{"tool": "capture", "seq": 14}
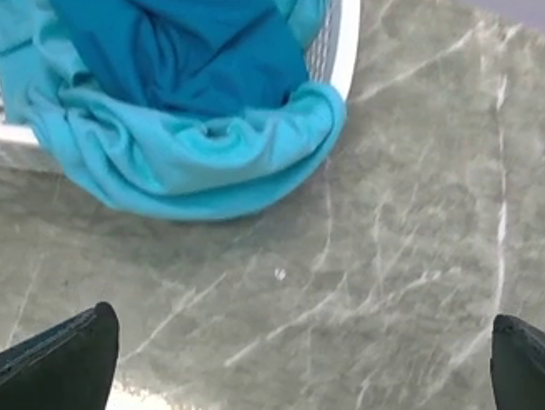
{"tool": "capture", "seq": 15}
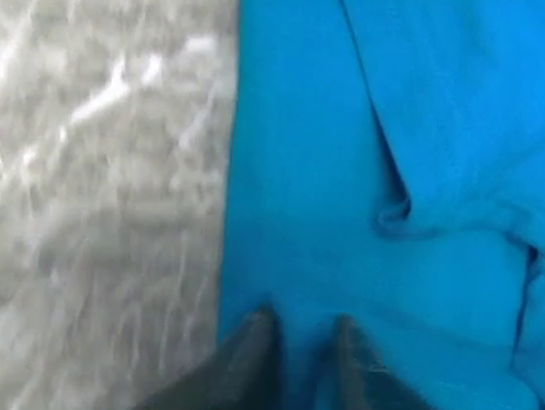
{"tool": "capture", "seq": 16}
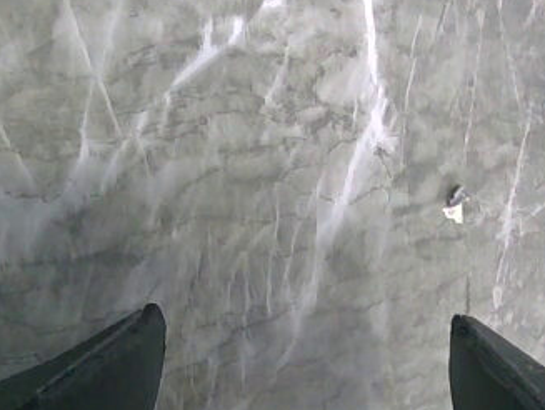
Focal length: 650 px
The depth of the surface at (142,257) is 155 mm.
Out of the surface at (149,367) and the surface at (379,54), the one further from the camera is the surface at (379,54).
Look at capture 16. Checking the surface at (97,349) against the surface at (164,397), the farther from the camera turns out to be the surface at (164,397).
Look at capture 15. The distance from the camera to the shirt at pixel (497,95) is 187 mm.
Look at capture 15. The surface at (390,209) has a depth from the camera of 177 mm.
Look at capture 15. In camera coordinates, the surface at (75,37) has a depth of 157 mm.
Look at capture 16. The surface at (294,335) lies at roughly 175 mm from the camera.
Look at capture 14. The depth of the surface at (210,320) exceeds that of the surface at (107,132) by 65 mm.
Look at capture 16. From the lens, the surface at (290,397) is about 174 mm away.
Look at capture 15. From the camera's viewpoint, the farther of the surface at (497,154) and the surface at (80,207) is the surface at (497,154).
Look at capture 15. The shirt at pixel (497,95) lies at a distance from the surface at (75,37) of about 114 mm.
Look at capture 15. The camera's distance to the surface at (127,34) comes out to 163 mm.
